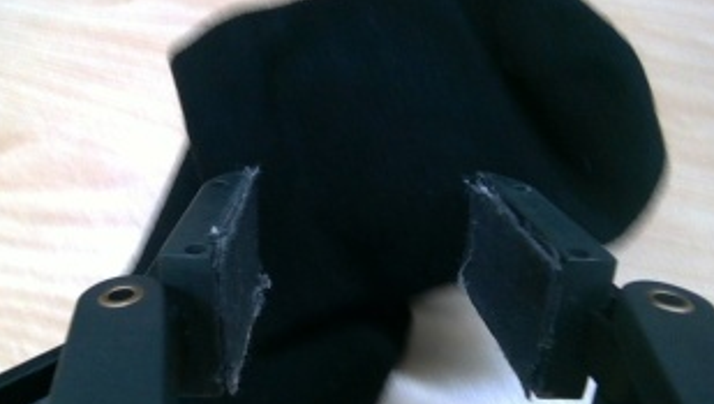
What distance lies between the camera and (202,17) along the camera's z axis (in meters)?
0.234

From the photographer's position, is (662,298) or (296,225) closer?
(662,298)

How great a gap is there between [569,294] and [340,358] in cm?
6.4

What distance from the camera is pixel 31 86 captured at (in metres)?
0.202

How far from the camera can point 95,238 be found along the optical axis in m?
0.162

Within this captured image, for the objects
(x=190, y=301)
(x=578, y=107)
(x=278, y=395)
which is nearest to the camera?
(x=190, y=301)

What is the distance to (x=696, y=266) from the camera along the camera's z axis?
0.168 metres

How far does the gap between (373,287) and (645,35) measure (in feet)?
0.649

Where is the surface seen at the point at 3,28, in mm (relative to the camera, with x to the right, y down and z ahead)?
(-167, -82, 224)

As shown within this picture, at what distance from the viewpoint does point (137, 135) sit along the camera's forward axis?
189mm

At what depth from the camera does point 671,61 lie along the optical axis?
22.9 cm

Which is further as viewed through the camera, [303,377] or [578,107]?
[578,107]

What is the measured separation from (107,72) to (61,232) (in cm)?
8.2

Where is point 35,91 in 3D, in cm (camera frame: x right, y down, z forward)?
(-13.5, -4.7, 20.0)

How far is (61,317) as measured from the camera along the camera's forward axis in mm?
146

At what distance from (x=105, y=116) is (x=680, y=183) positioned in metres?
0.219

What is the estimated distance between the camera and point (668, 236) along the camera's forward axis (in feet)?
0.572
